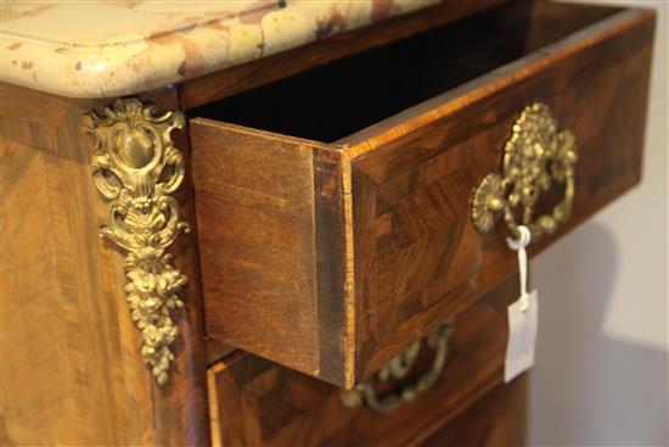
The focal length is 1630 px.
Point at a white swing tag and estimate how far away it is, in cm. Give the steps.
Location: (521, 317)
Opposite edges: (517, 375), (524, 227)
Apparent span = sqrt((524 - 517)**2 + (375 - 227)**2) = 148 px
Actual span ~ 10.9 cm
Depth = focal length * actual span / apparent span = 1630 * 10.9 / 148 = 120.0 cm
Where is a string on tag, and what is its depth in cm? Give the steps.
Location: (522, 262)
Opposite edges: (519, 225), (524, 311)
Apparent span = sqrt((524 - 519)**2 + (311 - 225)**2) = 86 px
Actual span ~ 6.0 cm
Depth = focal length * actual span / apparent span = 1630 * 6.0 / 86 = 113.7 cm
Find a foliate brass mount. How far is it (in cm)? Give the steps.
Location: (142, 216)
Opposite edges: (128, 99), (162, 384)
Apparent span = sqrt((162 - 128)**2 + (384 - 99)**2) = 287 px
Actual span ~ 17.4 cm
Depth = focal length * actual span / apparent span = 1630 * 17.4 / 287 = 98.8 cm
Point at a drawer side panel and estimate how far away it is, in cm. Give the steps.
Location: (257, 242)
Opposite edges: (237, 128), (281, 362)
Apparent span = sqrt((281 - 237)**2 + (362 - 128)**2) = 238 px
Actual span ~ 14.7 cm
Depth = focal length * actual span / apparent span = 1630 * 14.7 / 238 = 100.7 cm
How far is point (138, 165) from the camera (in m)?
0.976
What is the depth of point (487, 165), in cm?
109.2
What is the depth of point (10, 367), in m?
1.121
